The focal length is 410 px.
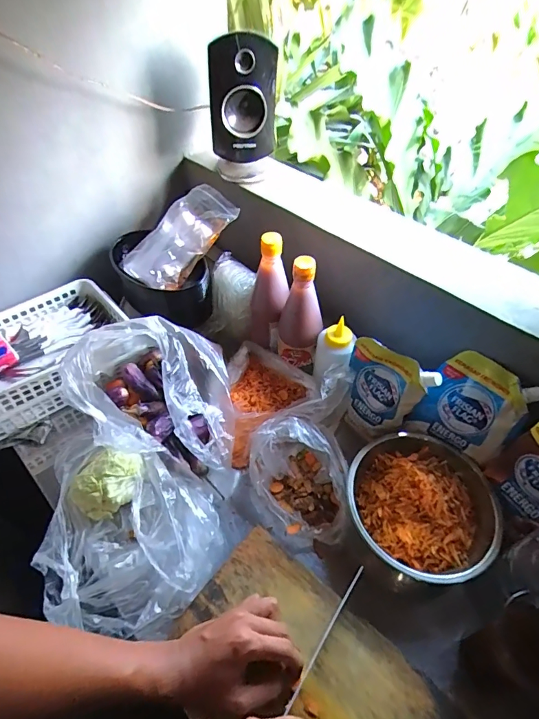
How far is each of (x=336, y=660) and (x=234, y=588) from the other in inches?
5.48

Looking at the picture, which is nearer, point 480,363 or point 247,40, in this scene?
point 480,363

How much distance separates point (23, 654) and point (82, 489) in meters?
0.21

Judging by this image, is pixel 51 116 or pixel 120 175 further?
pixel 120 175

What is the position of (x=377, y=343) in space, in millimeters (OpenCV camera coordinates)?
(142, -21, 537)

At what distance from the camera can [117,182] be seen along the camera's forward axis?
0.77 meters

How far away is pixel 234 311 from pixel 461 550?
1.587 ft

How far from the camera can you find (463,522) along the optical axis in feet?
1.75

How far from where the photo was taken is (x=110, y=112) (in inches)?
24.84

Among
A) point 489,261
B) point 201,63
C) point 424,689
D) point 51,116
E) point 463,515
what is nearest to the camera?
point 424,689

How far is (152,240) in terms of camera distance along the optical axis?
73.1cm

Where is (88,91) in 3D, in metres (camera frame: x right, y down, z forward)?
(-0.267, -0.395, 0.597)

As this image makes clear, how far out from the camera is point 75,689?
348mm

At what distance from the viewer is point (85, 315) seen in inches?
28.25

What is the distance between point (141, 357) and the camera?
70.3 centimetres

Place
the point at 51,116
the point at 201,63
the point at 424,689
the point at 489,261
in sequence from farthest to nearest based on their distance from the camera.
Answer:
the point at 201,63
the point at 489,261
the point at 51,116
the point at 424,689

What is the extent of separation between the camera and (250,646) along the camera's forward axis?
407 millimetres

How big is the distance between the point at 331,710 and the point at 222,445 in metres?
0.32

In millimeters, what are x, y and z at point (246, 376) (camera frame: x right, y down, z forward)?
(-38, 28, 668)

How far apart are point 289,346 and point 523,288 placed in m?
0.44

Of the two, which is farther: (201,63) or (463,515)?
(201,63)

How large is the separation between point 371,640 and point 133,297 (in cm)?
62.8

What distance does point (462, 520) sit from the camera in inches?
20.98
